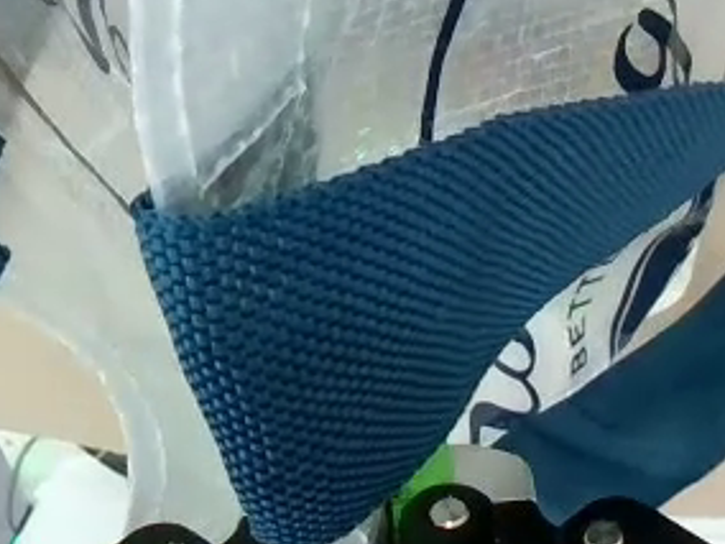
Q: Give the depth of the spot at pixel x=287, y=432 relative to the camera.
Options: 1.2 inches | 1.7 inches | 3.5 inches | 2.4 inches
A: 3.5 inches
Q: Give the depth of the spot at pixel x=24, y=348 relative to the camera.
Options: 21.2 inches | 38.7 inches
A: 21.2 inches
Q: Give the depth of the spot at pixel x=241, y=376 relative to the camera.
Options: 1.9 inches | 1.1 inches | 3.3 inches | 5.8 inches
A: 3.3 inches
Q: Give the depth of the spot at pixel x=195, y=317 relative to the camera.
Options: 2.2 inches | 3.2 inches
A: 3.2 inches
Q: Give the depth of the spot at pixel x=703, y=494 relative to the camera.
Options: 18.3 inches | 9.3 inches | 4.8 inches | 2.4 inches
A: 18.3 inches
